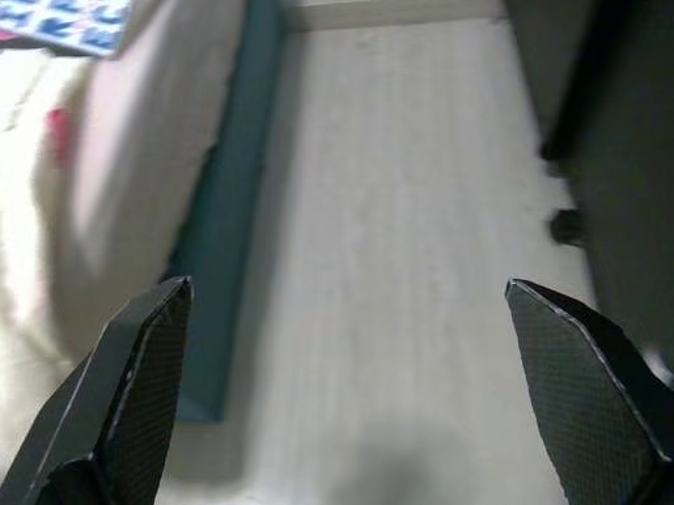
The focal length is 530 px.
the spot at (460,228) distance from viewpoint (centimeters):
90.4
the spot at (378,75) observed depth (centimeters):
111.9
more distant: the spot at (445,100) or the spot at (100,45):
spot at (445,100)
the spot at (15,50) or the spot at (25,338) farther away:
spot at (15,50)
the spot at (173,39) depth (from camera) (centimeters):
66.5
